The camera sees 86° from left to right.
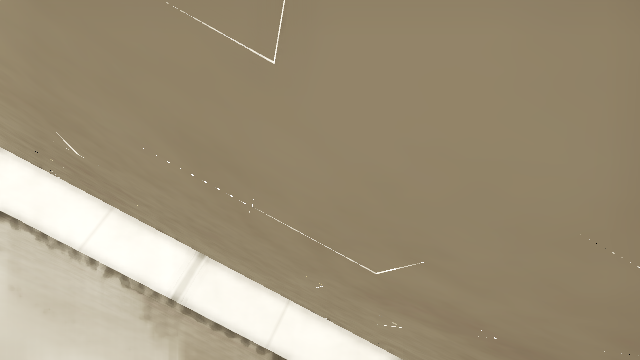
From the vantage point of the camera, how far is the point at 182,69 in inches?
9.67

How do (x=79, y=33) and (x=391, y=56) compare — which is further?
(x=79, y=33)

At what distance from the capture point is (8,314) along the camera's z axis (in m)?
0.26

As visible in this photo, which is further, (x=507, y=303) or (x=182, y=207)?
(x=182, y=207)

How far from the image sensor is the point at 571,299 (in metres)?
0.28

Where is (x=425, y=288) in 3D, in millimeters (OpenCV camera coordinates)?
(134, 138, 435)

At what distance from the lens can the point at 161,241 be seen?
1.37 meters

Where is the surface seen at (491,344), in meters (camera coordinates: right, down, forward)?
(0.266, 0.255, 0.531)

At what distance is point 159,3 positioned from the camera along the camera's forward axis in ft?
0.64

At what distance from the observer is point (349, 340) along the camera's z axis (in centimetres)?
140.6

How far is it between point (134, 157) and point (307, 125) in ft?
1.33

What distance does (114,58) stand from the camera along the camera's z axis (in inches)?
10.95

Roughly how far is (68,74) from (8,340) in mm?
261

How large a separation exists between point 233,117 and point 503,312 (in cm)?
35.4

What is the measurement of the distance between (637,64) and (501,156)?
70 mm

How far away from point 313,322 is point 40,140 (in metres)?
1.10

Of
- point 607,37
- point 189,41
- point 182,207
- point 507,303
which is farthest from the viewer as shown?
point 182,207

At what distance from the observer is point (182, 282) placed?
1336 mm

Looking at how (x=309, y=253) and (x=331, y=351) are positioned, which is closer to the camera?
(x=309, y=253)

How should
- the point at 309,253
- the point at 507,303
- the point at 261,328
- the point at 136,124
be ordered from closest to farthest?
the point at 507,303, the point at 136,124, the point at 309,253, the point at 261,328

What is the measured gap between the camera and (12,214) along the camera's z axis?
128.2 centimetres

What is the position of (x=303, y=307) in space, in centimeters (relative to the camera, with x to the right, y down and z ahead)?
(-6.8, 52.4, 140.8)

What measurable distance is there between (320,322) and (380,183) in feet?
4.21
